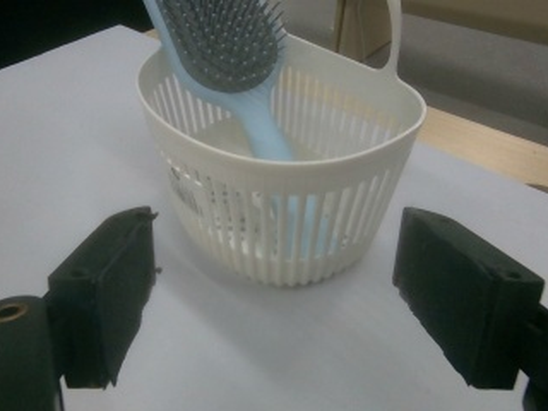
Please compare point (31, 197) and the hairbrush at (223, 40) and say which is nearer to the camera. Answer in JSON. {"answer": "hairbrush at (223, 40)"}
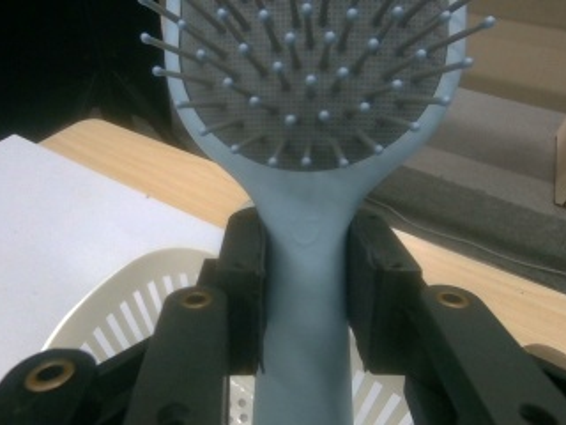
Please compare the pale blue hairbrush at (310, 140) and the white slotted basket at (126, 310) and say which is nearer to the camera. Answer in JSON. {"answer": "pale blue hairbrush"}
